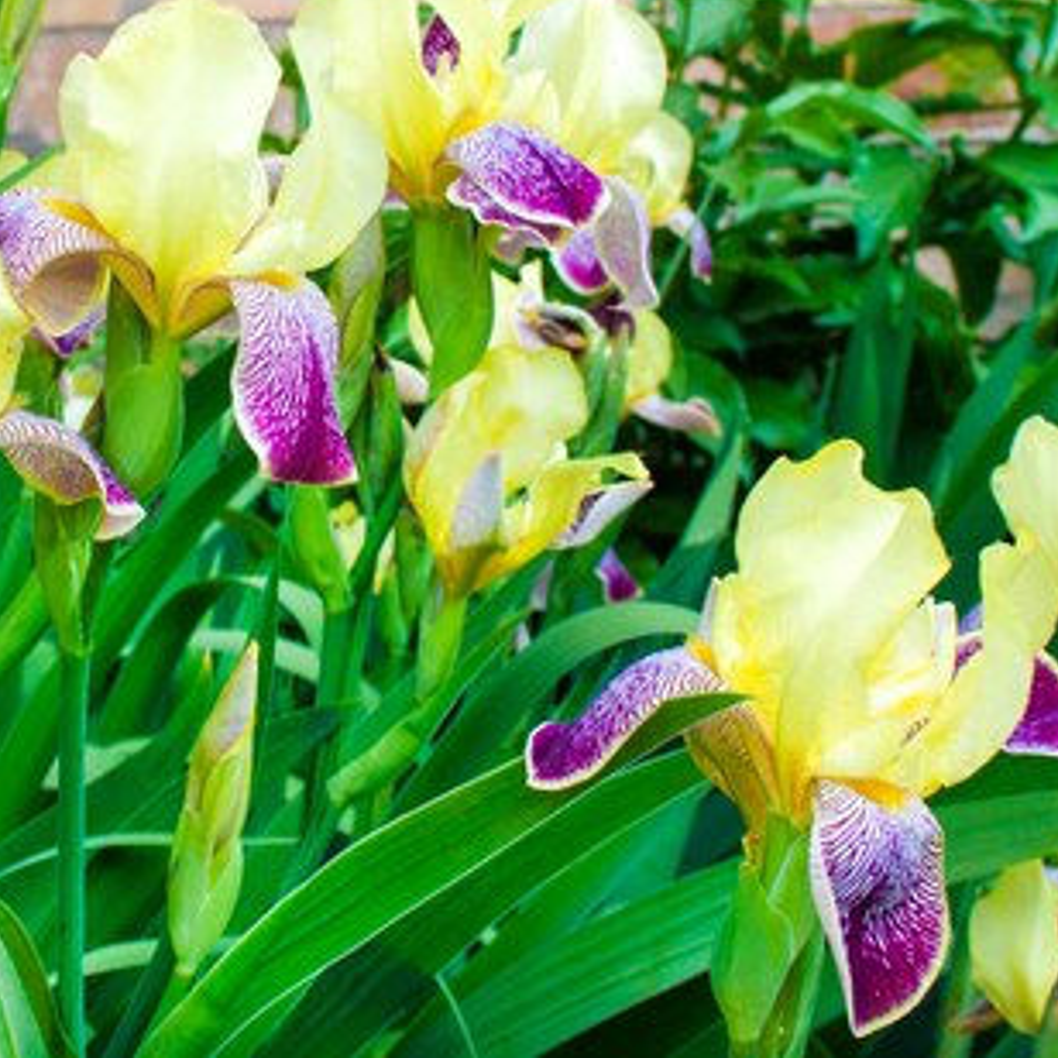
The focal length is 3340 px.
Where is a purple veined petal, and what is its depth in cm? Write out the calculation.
Location: (881, 898)
Edges: (860, 791), (894, 1018)
Size in the image = sqrt((894 - 860)**2 + (1018 - 791)**2) = 230 px
Real size ~ 4.8 cm
Depth = focal length * real size / size in the image = 3340 * 4.8 / 230 = 69.7 cm
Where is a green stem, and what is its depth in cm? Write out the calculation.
Location: (73, 846)
Edges: (73, 650), (73, 1049)
Size in the image = 1049 - 650 = 399 px
Real size ~ 9.1 cm
Depth = focal length * real size / size in the image = 3340 * 9.1 / 399 = 76.2 cm
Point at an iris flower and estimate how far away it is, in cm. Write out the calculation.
Location: (850, 709)
Edges: (822, 455), (884, 1025)
Size in the image = sqrt((884 - 822)**2 + (1025 - 455)**2) = 573 px
Real size ~ 12.5 cm
Depth = focal length * real size / size in the image = 3340 * 12.5 / 573 = 72.9 cm
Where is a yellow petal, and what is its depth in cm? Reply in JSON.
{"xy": [173, 139], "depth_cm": 75.4}
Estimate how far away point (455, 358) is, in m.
0.859
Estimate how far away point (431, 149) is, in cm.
86.3
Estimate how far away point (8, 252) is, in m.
0.753
